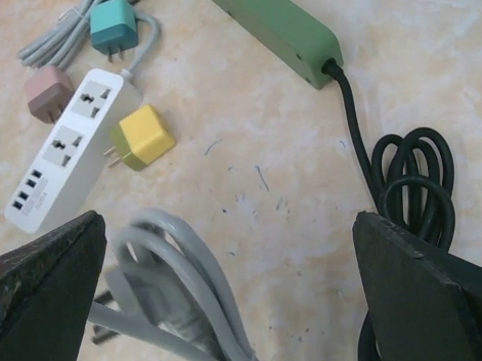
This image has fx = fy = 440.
1. In which lateral direction, left or right, does the yellow adapter located at x=141, y=136 sit relative to the gripper?
Left.
2. Tool tip moves 30 centimetres along its heading. Still short of the yellow adapter located at x=141, y=136 afterwards?
No.
